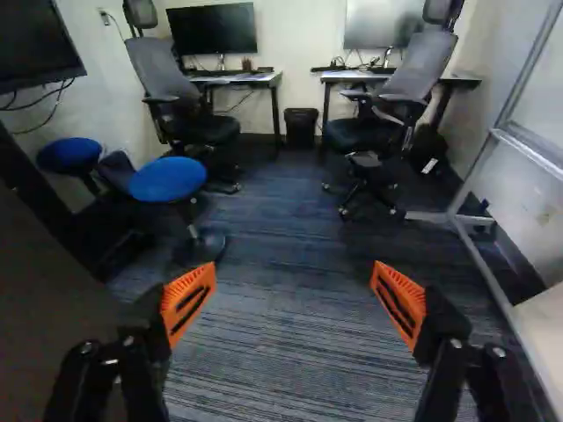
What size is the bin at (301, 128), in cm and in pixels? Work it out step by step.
True span ≈ 31.8 cm
Edge pixels: (286, 128), (315, 128)
Apparent span = 315 - 286 = 29 px
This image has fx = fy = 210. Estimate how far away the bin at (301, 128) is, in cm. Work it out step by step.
Distance = focal length · true span / apparent span = 210 · 31.8 / 29 = 230.3 cm
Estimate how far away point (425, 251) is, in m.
1.250
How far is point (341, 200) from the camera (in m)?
1.670
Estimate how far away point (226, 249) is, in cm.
130.9
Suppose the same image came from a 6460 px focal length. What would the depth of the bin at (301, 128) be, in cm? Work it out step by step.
Distance = focal length · true span / apparent span = 6460 · 31.8 / 29 = 7083.7 cm
